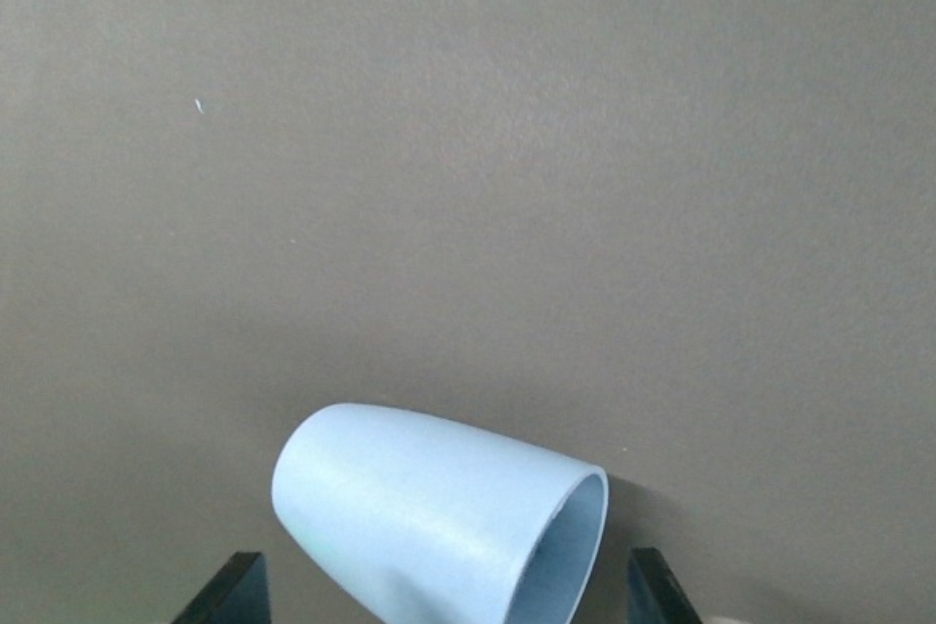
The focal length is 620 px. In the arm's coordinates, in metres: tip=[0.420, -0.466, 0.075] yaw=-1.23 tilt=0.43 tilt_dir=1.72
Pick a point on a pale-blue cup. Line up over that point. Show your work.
Pale-blue cup: at (457, 529)
Where the gripper would land: (450, 590)
Gap right in the picture ≈ 0.002 m
Gap up in the picture ≈ 0.016 m
Picture right, in the arm's axes = (cos(yaw), sin(yaw)) = (cos(-1.23), sin(-1.23)) = (0.334, -0.942)
Picture up, in the arm's axes = (-sin(yaw), cos(yaw)) = (0.942, 0.334)
Move = gap right × picture right + gap up × picture up = 0.002 × (0.334, -0.942) + 0.016 × (0.942, 0.334) = (0.016, 0.003) m
Goal = tip + move = (0.420, -0.466) + (0.016, 0.003) = (0.436, -0.463) m
Distance to move = √(0.016² + 0.003²) = 0.016 m
Already lined up (within 0.02 m)? 0.016 < 0.02, so yes
